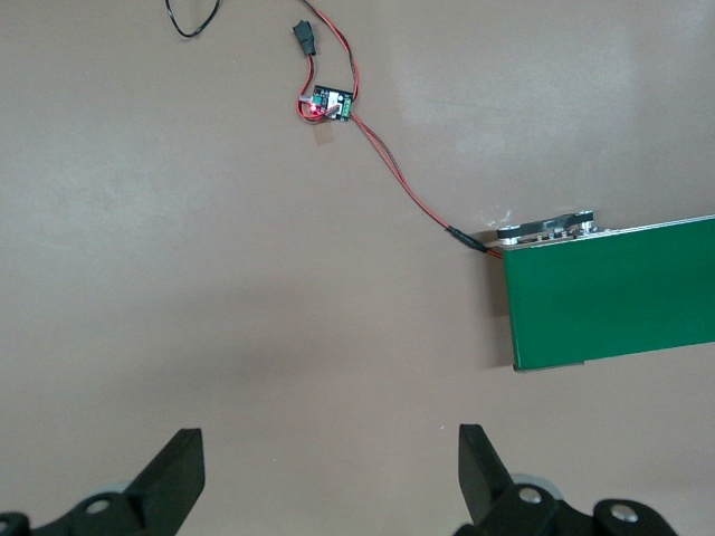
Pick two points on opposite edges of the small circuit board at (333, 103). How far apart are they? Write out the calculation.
Actual size ≈ 4.7 cm
Endpoints: (312, 99), (349, 107)
Size in the image = √((349 − 312)² + (107 − 99)²) = 38 px
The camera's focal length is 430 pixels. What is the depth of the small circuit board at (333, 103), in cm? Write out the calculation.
Distance = focal length × actual size ÷ size in the image = 430 × 4.7 ÷ 38 = 53.2 cm
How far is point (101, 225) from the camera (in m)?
0.580
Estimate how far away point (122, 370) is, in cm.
61.7
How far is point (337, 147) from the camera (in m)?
0.552
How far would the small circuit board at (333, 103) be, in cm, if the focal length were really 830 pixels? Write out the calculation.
Distance = focal length × actual size ÷ size in the image = 830 × 4.7 ÷ 38 = 102.7 cm
